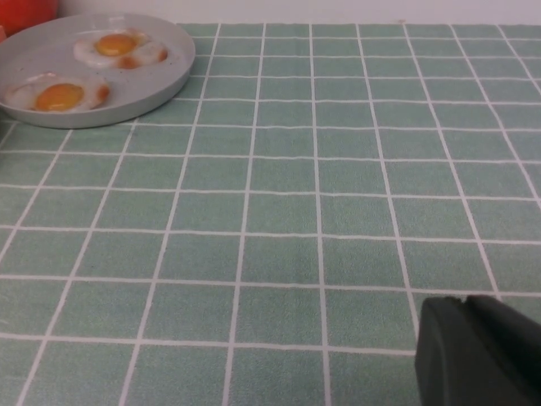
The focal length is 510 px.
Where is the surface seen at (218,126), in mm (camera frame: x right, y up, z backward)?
(-42, 62, -415)

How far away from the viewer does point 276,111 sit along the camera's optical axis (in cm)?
42.7

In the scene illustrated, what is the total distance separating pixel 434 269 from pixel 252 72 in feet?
0.867

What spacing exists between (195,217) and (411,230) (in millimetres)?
138

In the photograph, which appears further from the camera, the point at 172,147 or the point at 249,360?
the point at 172,147

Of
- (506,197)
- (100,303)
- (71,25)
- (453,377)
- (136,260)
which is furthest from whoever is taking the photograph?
(71,25)

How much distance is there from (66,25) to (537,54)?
45.6cm

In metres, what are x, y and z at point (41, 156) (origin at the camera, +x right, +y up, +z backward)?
(-0.174, 0.035, -0.387)

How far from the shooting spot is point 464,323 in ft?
0.319

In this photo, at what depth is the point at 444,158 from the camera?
0.377 meters

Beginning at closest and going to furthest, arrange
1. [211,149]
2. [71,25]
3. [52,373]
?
[52,373]
[211,149]
[71,25]

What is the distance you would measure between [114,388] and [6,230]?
14.5cm

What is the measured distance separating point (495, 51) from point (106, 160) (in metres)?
0.375

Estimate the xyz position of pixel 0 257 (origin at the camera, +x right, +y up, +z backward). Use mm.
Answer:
(-166, -34, -312)

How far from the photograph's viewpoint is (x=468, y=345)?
0.092m

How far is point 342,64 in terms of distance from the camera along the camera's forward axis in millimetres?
486

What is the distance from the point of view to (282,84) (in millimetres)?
461

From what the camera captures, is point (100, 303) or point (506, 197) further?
point (506, 197)

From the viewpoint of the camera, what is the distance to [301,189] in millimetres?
355

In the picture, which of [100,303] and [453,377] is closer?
[453,377]

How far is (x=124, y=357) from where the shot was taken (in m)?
0.260

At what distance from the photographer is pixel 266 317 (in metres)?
0.277
